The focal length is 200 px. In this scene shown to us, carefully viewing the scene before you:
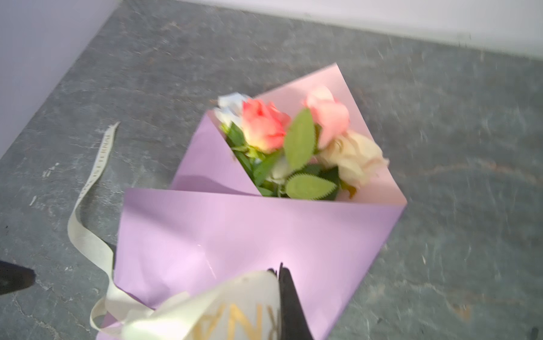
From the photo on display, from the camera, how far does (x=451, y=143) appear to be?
23.8 centimetres

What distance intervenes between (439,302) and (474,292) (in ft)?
0.109

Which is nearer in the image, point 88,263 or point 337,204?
point 337,204

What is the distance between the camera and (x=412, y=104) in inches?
10.35

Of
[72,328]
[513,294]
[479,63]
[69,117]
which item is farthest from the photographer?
[69,117]

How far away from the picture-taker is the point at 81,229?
33.4 cm

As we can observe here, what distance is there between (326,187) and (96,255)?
350mm

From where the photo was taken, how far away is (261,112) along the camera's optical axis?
8.64 inches

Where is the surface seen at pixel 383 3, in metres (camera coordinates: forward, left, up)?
(0.293, -0.168, 0.232)

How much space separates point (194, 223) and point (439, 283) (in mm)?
263

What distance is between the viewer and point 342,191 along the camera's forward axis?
238 mm

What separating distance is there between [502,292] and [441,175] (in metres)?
0.113

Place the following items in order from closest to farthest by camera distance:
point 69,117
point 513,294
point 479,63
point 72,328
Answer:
1. point 513,294
2. point 479,63
3. point 72,328
4. point 69,117

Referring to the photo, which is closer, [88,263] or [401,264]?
[401,264]

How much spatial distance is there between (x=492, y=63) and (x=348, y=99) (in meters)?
0.185

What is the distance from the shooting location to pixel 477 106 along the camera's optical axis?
0.243 meters

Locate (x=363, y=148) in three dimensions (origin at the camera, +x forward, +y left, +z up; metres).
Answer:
(0.207, -0.095, 0.020)

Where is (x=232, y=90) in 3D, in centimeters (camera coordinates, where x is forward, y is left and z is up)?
(34.3, 6.4, 12.6)

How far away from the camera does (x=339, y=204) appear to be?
0.202 metres

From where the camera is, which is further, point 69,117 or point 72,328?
point 69,117

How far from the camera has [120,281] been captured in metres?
0.239

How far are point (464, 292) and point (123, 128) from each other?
1.729 feet

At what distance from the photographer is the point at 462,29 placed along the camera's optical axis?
0.271 m
